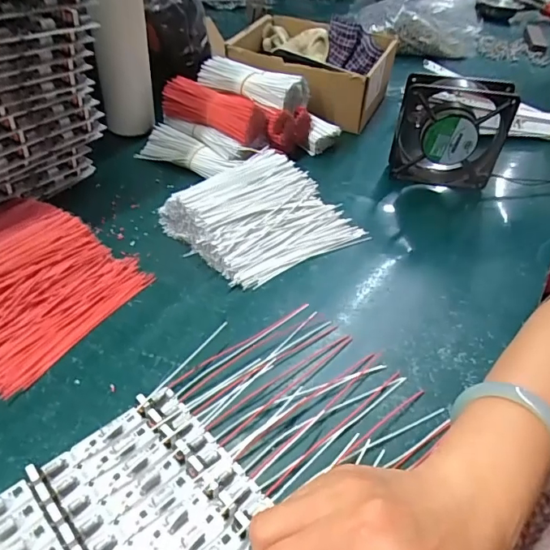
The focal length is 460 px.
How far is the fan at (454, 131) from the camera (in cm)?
55.3
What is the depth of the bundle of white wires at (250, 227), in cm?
48.2
